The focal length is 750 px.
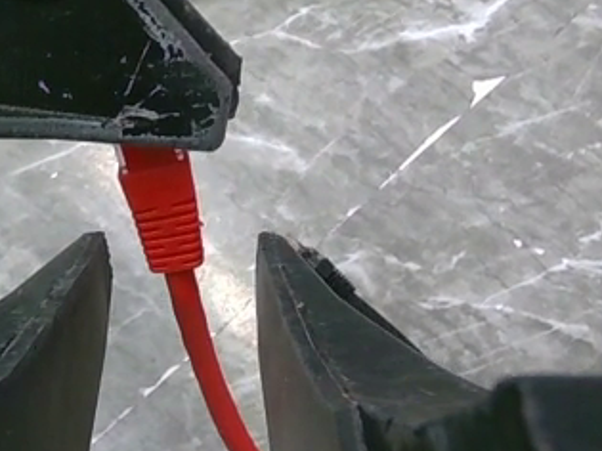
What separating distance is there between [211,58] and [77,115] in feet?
0.080

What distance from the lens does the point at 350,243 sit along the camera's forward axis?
39.8 cm

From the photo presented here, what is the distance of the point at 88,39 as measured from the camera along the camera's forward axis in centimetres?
11.6

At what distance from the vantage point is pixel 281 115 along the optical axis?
1.379 ft

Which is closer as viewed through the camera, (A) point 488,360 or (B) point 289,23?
(A) point 488,360

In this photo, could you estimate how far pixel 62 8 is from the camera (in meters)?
0.113

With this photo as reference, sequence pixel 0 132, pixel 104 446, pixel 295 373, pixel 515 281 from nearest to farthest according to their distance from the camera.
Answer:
1. pixel 295 373
2. pixel 0 132
3. pixel 104 446
4. pixel 515 281

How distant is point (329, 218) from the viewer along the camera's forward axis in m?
0.402

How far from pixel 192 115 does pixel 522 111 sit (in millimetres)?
335

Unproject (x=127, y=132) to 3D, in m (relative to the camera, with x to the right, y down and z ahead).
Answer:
(-0.029, -0.016, 0.124)

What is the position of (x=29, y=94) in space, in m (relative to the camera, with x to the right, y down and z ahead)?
(-0.044, -0.021, 0.118)

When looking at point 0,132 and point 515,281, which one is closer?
point 0,132

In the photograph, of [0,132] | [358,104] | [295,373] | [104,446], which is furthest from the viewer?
[358,104]

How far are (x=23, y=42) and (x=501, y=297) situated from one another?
1.049ft

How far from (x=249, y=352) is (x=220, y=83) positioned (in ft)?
0.879

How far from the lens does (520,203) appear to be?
0.410 metres

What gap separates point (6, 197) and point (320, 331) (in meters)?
0.345

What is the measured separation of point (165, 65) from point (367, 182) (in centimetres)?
29.5

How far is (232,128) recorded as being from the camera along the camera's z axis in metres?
0.417

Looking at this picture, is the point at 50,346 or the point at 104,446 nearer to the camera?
the point at 50,346

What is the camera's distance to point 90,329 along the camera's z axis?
0.410 feet

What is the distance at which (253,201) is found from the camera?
0.404 metres

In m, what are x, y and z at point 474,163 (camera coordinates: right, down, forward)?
(0.092, -0.034, 0.416)
